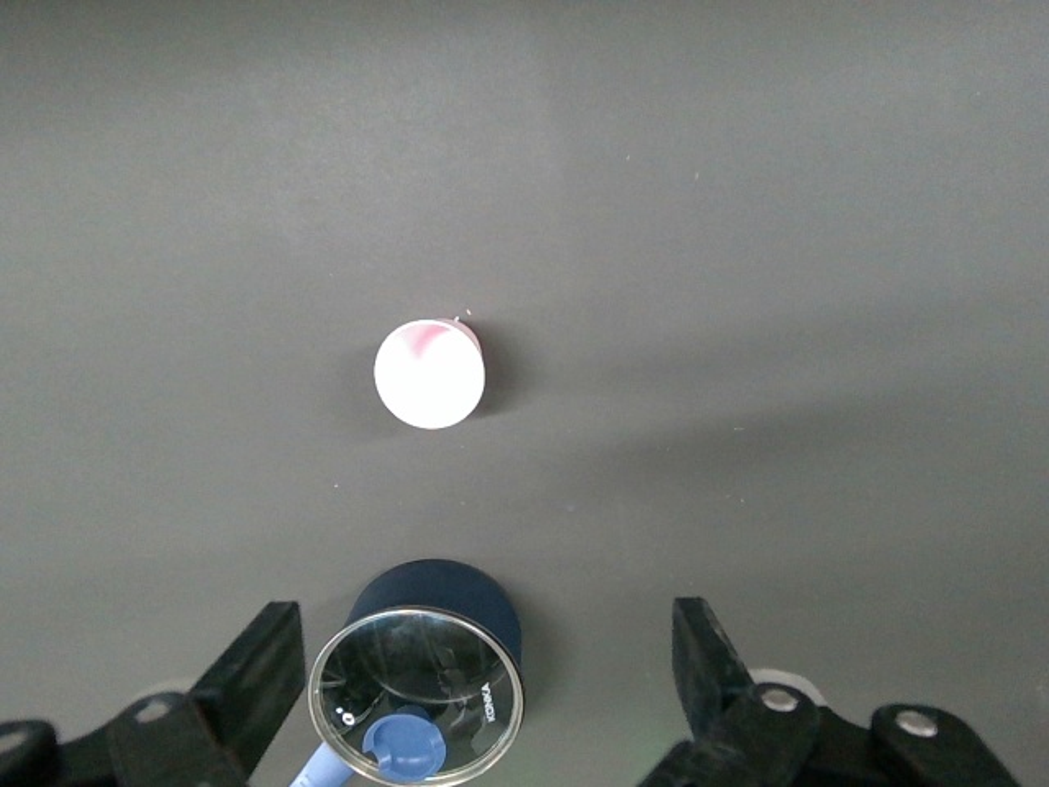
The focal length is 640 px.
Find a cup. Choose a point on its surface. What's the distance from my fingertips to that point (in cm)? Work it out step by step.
Where the fingertips would meet: at (490, 640), depth ≈ 16.4 cm
Cup: at (430, 374), depth ≈ 44.8 cm
Ahead = object depth - fingertip depth = 44.8 - 16.4 = 28.4 cm
Right of the fingertips ≈ -6.0 cm
Down from the fingertips ≈ -8.0 cm
Total distance = √(ahead² + right² + down²) = √(28.4² + (-6.0)² + (-8.0)²) = 30.1 cm
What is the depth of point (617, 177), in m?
0.476
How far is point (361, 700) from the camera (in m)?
0.527
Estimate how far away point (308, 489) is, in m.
0.550
